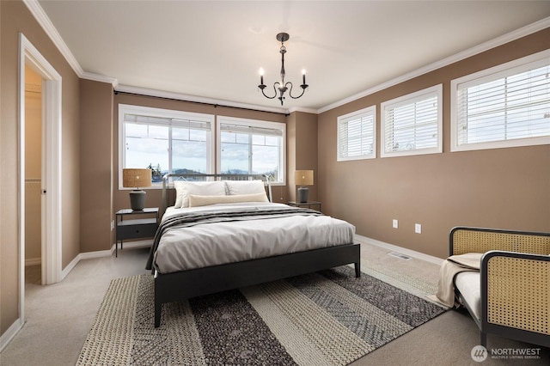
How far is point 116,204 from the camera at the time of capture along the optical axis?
3.92 m

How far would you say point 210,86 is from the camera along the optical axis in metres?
3.94

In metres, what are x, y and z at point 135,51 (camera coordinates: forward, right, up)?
(2.86, -1.59, 1.51)

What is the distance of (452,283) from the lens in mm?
2025

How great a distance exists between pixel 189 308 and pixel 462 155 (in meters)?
3.38

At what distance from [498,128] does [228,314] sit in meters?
3.30

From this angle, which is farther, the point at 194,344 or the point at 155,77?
the point at 155,77

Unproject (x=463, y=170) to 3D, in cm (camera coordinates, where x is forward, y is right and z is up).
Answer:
(298, 224, 15)

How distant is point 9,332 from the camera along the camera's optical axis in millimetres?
1698

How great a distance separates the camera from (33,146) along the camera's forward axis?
124 inches

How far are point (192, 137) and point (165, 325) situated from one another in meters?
3.29

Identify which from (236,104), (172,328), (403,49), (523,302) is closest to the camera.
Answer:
(523,302)

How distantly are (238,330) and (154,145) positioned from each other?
11.3 feet

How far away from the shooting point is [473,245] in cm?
219

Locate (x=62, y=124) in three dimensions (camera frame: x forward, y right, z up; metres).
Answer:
(2.76, -2.34, 0.65)

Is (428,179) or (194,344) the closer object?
(194,344)

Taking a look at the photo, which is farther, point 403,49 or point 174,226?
point 403,49

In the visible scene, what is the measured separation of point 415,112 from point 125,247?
4785 mm

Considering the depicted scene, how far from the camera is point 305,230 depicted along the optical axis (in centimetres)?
248

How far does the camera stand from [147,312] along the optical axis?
204 centimetres

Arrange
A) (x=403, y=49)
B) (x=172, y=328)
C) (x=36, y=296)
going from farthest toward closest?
(x=403, y=49)
(x=36, y=296)
(x=172, y=328)

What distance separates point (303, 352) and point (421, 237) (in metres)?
2.62

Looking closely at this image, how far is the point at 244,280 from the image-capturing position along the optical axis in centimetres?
216
